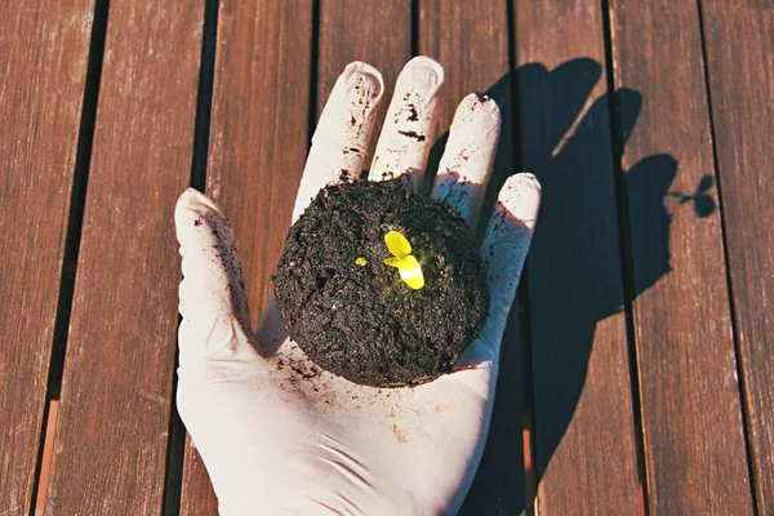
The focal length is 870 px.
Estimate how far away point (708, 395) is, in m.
0.385
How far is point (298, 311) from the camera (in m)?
0.313
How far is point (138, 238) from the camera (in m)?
0.381
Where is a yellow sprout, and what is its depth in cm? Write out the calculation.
Location: (404, 259)
Edges: (388, 232), (419, 288)
Span in the image = sqrt((419 - 388)^2 + (288 - 232)^2) = 64 px
Physical span ≈ 2.1 cm
Depth = focal length * physical span / span in the image = 870 * 2.1 / 64 = 28.5 cm
